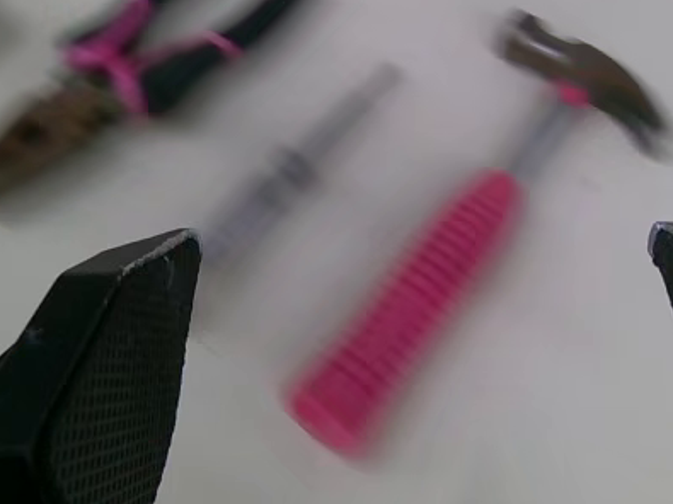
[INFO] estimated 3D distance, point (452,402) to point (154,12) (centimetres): 17.7
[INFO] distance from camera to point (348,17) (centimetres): 25.8
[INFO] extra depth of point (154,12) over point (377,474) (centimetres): 7.6
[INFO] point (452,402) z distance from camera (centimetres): 18.1
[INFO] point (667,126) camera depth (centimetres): 23.8
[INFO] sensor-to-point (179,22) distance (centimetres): 24.8
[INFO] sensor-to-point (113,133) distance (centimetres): 22.3
